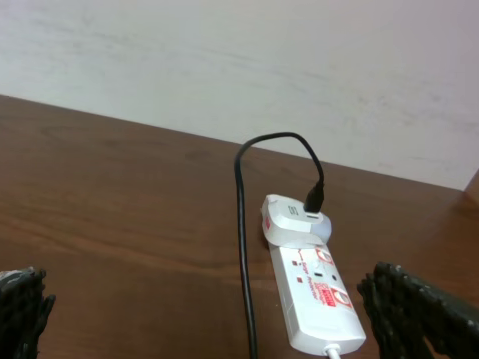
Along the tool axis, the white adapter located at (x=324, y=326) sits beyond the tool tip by 121 mm.
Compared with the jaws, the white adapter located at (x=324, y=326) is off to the right.
